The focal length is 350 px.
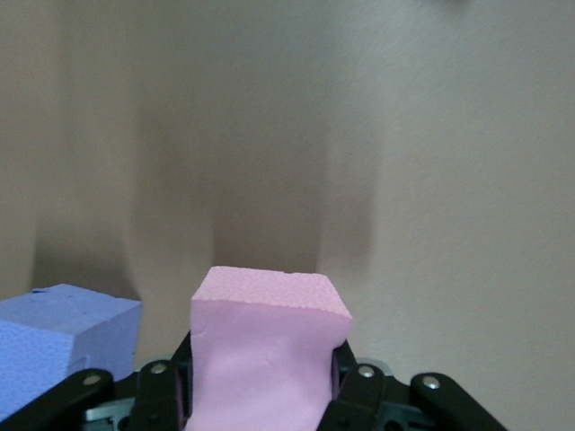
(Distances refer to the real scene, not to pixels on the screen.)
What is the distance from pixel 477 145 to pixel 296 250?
0.122 metres

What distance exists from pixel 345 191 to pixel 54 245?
191 mm

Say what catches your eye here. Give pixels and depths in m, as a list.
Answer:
- pink block (266,301): 0.126 m

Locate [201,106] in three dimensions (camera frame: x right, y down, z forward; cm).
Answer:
(-5.5, -7.0, 21.5)

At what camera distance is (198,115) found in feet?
0.706

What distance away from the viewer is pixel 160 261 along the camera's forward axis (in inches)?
8.63

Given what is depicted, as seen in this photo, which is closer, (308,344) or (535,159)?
(308,344)

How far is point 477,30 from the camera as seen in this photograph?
0.198m

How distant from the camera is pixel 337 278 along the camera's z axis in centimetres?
20.9

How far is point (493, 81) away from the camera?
0.650ft

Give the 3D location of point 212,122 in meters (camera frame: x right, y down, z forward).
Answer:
(-0.048, -0.060, 0.214)

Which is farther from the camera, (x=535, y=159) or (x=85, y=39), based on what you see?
(x=85, y=39)

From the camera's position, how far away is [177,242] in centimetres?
21.8

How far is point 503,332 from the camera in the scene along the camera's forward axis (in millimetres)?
200

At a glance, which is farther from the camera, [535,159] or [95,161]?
[95,161]

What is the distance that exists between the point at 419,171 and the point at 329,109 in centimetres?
6.4

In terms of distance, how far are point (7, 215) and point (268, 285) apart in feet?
0.650

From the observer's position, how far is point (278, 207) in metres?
0.211
